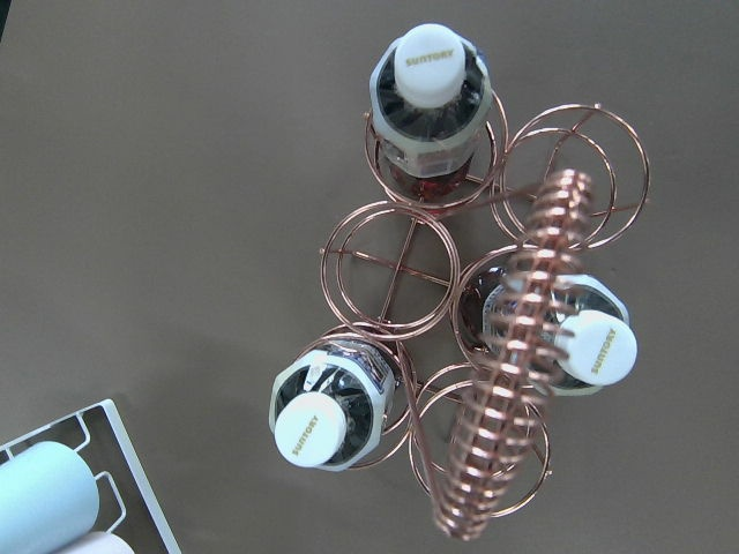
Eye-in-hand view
Relative to the camera, the basket at x=509, y=382 sits at a depth of 22.7cm.
Along the optical axis, the spot at x=588, y=423 is offset behind the spot at x=417, y=64 by 19.8cm.
Taking depth into account, the basket at x=509, y=382 and the spot at x=588, y=423 are 25.2cm apart.
The spot at x=522, y=528 and the spot at x=714, y=167 sit about 32.8cm from each other.
Measured from the camera, the spot at x=522, y=528 is 44.6cm away.
The camera is separated from the spot at x=8, y=191 by 47.4cm.
The spot at x=709, y=269 is at a depth of 42.2cm.
The spot at x=132, y=412 lies at roughly 47.4cm from the camera.
